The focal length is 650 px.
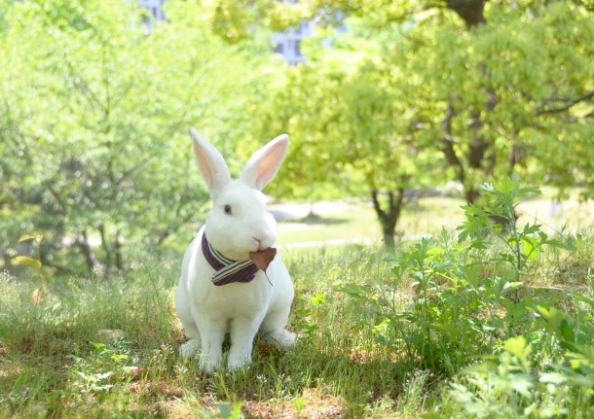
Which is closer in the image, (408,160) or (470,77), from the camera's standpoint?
(470,77)

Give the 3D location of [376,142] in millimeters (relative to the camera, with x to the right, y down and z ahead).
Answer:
(1059, -896, 8625)

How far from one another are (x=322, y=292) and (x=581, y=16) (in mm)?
5774

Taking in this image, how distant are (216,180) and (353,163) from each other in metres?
6.75

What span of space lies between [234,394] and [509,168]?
6101 millimetres

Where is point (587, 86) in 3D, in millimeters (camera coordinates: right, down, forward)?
(3877, -1649, 8577)

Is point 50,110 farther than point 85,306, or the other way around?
point 50,110

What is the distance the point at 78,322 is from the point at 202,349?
2.94 feet

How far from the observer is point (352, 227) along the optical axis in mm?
21414

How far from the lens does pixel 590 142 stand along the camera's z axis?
24.5 ft

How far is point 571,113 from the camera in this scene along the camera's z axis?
865 centimetres

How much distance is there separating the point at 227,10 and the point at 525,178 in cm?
463

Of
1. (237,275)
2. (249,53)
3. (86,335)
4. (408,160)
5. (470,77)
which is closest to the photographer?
(237,275)

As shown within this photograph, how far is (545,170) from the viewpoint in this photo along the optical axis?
7632 millimetres

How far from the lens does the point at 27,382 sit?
2731 mm

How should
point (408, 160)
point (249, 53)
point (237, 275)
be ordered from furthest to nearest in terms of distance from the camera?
1. point (249, 53)
2. point (408, 160)
3. point (237, 275)

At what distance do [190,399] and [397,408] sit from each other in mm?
807

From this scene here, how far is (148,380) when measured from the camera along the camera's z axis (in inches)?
112

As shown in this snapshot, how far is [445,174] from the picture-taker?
9.46m

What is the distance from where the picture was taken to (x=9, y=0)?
38.4ft

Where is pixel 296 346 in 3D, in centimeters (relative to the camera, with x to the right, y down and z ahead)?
(0, 65, 308)

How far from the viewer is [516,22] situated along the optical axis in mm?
7692

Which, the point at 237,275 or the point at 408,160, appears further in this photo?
the point at 408,160
